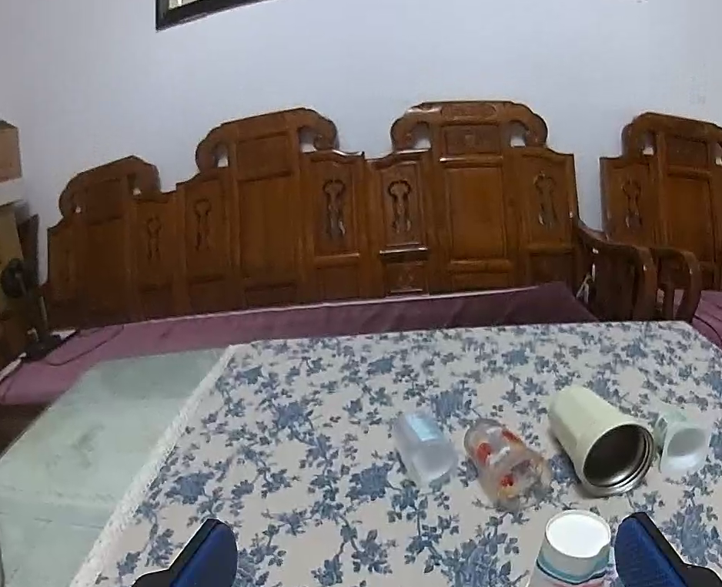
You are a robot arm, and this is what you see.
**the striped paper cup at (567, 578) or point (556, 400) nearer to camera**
the striped paper cup at (567, 578)

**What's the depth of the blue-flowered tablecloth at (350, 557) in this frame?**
roughly 40.1 centimetres

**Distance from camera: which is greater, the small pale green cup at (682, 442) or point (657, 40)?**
point (657, 40)

